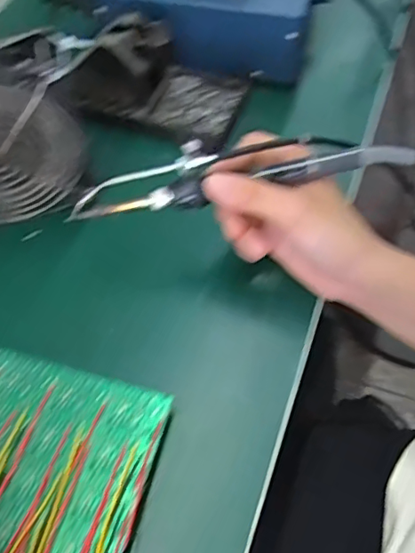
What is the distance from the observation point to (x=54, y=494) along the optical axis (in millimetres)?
287

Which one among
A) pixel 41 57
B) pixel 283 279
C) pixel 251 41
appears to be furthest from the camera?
pixel 251 41

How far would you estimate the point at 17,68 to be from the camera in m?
0.319

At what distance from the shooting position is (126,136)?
0.448 metres

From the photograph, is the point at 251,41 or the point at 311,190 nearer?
the point at 311,190

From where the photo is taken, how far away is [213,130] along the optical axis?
441 millimetres

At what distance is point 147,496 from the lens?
0.319 metres

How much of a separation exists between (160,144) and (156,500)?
0.898 feet

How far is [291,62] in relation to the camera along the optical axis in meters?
0.457

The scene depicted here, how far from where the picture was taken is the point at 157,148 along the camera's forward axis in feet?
1.469

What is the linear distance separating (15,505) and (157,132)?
0.967 ft

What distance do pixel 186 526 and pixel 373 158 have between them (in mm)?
245

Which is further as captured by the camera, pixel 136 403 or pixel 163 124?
pixel 163 124

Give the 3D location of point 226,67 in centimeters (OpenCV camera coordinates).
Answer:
(1.6, -18.1, 47.0)

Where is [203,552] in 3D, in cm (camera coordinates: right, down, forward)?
(-0.2, 16.1, 31.4)

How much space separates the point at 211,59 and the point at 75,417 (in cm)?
32.0

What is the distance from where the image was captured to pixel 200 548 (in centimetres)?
31.5

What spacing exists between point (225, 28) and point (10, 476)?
0.366 meters

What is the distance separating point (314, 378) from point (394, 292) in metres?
0.857

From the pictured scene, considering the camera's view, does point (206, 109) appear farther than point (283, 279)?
Yes

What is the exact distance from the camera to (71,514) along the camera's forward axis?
281 millimetres

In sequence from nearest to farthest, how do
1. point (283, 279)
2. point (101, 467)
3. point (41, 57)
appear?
point (101, 467), point (41, 57), point (283, 279)

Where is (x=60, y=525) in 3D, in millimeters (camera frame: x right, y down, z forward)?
(-76, 129, 278)
